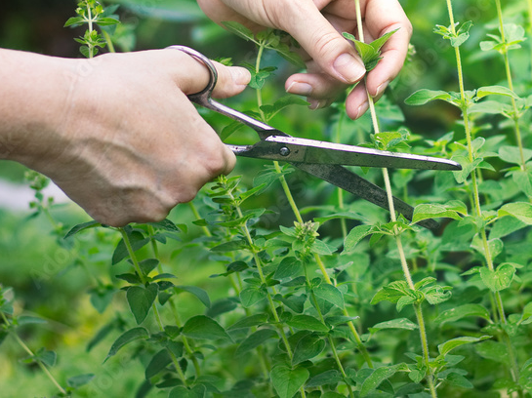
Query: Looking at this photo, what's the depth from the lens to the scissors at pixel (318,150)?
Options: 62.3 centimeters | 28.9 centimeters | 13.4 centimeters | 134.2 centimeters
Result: 62.3 centimeters
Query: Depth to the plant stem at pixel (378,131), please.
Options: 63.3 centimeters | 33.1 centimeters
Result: 63.3 centimeters
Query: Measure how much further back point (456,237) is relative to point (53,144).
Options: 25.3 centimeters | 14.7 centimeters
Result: 14.7 centimeters
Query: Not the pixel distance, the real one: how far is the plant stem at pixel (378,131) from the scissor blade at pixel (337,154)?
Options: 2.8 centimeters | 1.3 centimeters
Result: 2.8 centimeters
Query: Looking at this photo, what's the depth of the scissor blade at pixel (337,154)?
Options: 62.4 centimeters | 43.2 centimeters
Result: 62.4 centimeters
